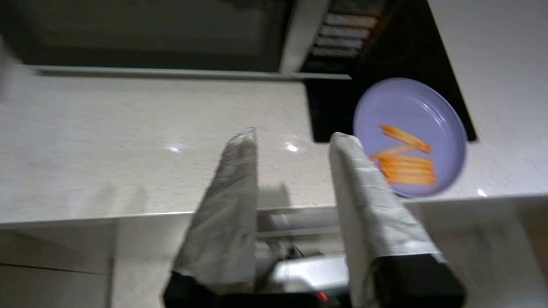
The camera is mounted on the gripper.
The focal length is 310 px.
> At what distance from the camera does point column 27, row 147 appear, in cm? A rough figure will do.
It's about 44 cm away.
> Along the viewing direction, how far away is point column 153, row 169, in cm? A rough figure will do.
It's roughly 45 cm from the lens.
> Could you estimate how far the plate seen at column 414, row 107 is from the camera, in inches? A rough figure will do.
The depth is 21 in.
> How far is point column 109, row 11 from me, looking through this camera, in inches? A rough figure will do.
Around 14 in.
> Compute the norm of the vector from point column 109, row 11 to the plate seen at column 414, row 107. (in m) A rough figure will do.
It comes to 0.48 m.
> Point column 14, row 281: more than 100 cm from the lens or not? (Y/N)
N
